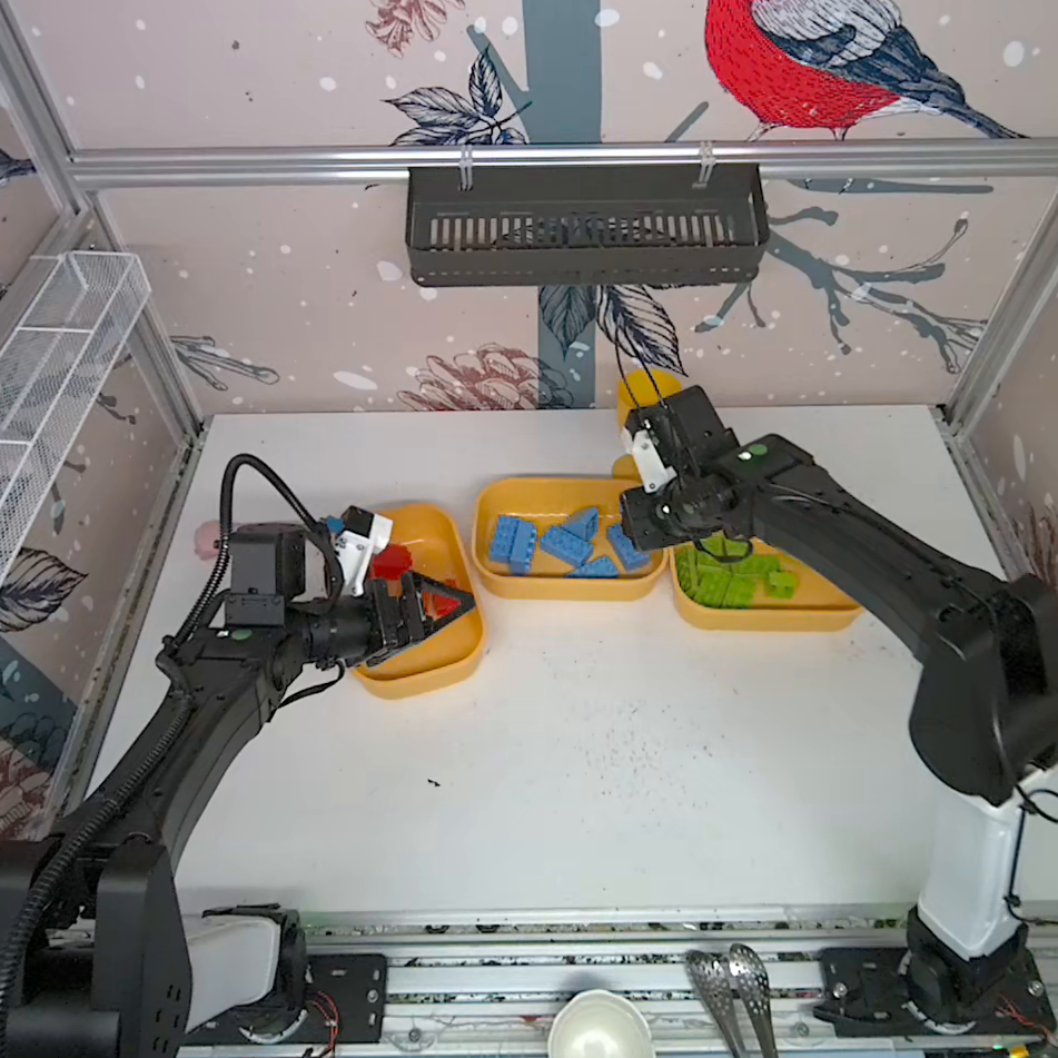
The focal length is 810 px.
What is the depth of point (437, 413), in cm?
128.6
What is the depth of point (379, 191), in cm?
102.5
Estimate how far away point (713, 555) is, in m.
0.79
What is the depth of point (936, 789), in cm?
58.9
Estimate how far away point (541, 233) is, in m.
1.10
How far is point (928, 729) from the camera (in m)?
0.55
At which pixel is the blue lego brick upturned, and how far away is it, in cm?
(513, 537), 106.8 cm
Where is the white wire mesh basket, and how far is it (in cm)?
(39, 364), 87.2 cm
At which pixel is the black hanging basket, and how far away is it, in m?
(705, 223), 0.979 m
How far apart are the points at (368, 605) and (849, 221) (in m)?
0.79
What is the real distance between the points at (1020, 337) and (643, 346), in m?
0.53
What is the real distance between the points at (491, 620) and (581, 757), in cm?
21.1
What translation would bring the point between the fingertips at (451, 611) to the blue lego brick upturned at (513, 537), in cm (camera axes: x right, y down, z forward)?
5.7, -5.9, 24.6
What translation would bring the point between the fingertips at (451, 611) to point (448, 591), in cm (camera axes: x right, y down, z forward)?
0.3, -2.7, -5.2
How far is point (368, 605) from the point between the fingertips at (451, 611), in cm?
10.4
